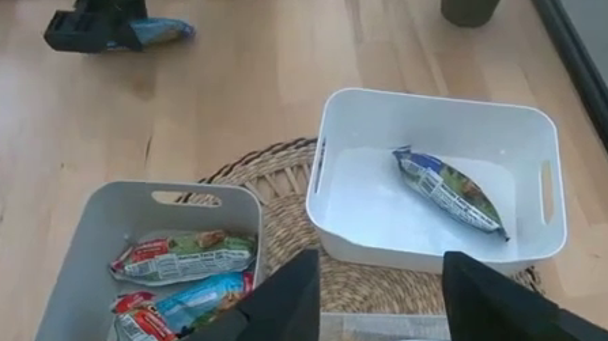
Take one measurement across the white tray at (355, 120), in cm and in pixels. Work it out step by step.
Actual size: about 20.4 cm
Edge pixels: (311, 171), (564, 198)
Apparent size = sqrt((564 - 311)^2 + (198 - 171)^2) = 254 px
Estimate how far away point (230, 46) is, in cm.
53.8
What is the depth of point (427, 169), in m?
0.418
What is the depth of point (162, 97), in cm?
50.0
